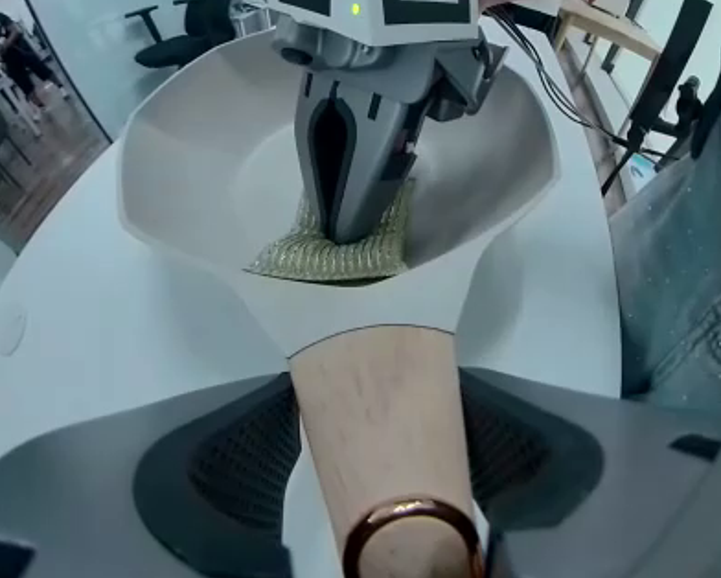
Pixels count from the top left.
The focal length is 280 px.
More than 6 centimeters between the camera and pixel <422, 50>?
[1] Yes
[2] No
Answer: 1
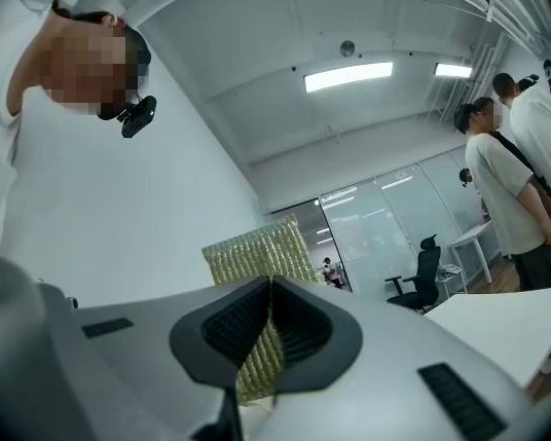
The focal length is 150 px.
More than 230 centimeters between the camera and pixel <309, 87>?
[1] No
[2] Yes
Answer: 1
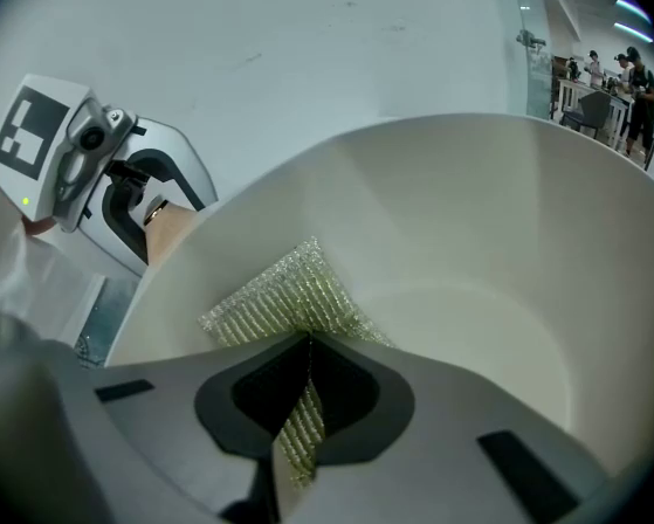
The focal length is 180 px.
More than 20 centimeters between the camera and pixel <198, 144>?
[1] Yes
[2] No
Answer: 1
